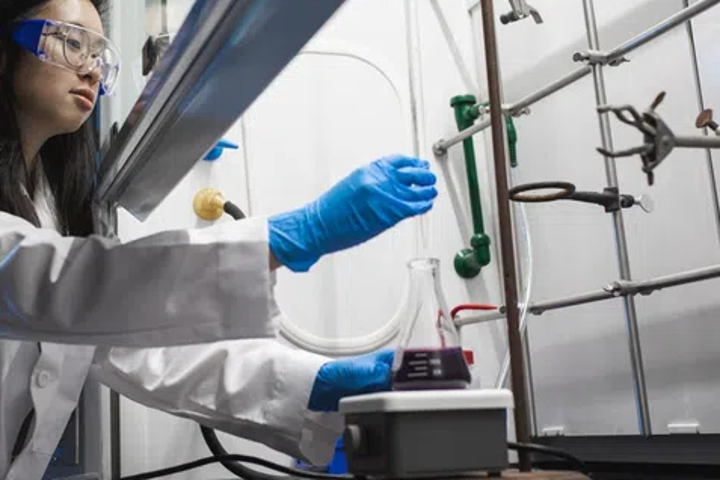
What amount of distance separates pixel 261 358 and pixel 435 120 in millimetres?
823

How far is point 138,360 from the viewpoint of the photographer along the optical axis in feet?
4.89

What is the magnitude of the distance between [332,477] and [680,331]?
806mm

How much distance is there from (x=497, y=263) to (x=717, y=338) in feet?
1.94

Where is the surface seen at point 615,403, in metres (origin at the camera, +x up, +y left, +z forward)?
(-0.32, -0.49, 1.74)

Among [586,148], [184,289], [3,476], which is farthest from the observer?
[586,148]

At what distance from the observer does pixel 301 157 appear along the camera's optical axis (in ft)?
6.03

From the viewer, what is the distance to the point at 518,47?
6.73 ft

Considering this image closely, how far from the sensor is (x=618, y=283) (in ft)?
5.16

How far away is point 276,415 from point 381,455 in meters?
0.57

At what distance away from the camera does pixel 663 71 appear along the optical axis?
63.3 inches

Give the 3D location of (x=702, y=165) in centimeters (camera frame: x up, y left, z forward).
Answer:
(13, -60, 155)

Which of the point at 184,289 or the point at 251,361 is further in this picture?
the point at 251,361

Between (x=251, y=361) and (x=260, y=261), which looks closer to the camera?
(x=260, y=261)

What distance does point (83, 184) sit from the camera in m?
1.53

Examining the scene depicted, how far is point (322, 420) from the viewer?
141cm

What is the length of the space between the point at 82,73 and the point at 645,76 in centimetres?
102

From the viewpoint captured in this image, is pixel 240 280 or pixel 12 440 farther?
pixel 12 440

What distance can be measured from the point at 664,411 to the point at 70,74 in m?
1.18

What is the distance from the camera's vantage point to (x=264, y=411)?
1446mm

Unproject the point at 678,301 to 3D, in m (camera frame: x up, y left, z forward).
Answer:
(-0.11, -0.57, 1.59)

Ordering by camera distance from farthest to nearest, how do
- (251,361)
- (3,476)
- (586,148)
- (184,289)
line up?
(586,148) → (251,361) → (3,476) → (184,289)

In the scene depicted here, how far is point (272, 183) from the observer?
1.80 meters
